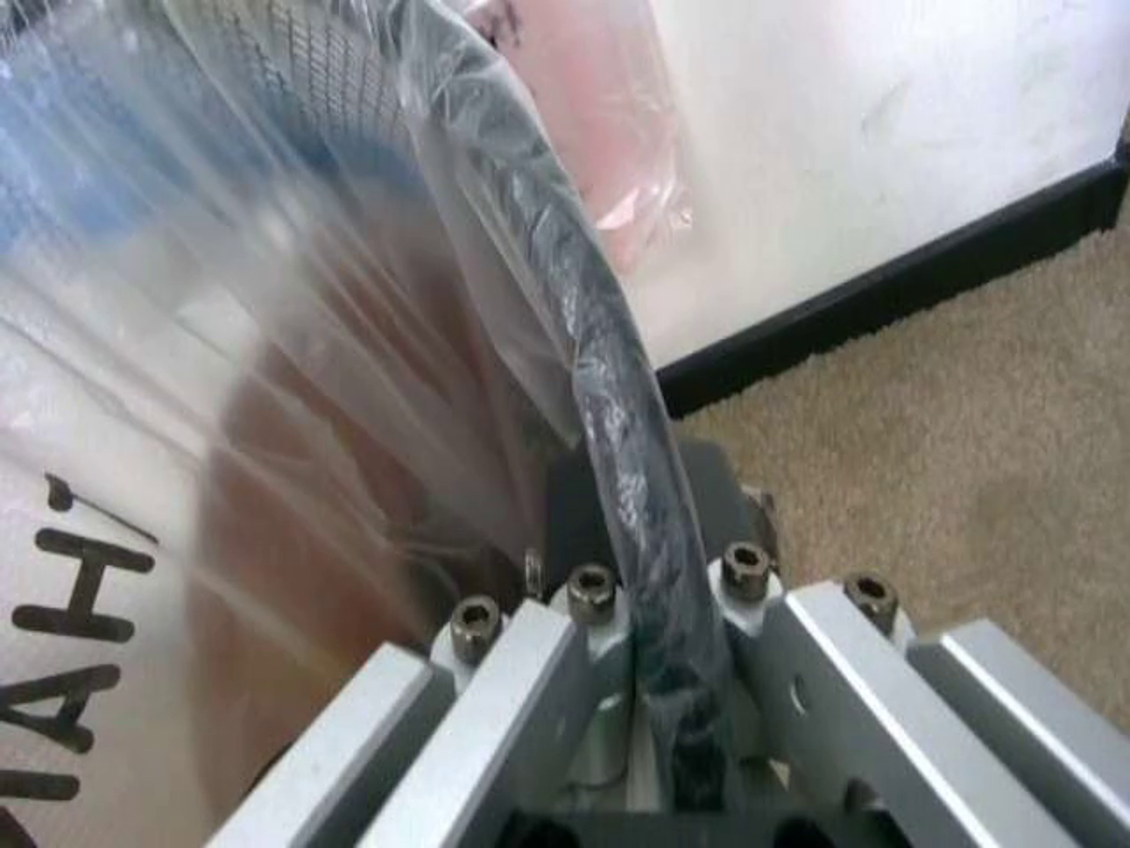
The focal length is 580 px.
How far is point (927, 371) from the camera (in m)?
0.456
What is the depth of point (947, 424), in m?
0.434
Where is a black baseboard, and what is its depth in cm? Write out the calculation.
Position in the image: (1021, 234)
Edge pixels: (889, 262), (913, 312)
Size in the image = √((913 − 889)² + (312 − 262)²) = 55 px
Real size ≈ 4.5 cm
Depth = focal length × real size / size in the image = 580 × 4.5 / 55 = 47.5 cm
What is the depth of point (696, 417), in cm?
51.1
